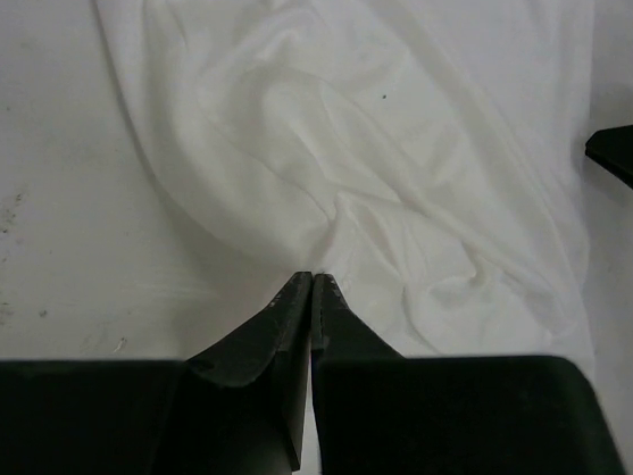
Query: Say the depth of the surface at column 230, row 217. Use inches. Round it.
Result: Estimated at 8 in.
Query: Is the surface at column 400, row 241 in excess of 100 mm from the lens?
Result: Yes
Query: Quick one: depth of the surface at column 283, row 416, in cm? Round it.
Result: It's about 7 cm away.
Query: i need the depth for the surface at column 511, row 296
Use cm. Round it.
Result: It's about 27 cm away.
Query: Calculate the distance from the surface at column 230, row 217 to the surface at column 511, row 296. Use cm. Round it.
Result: The distance is about 18 cm.
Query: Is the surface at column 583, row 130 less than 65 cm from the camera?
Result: Yes
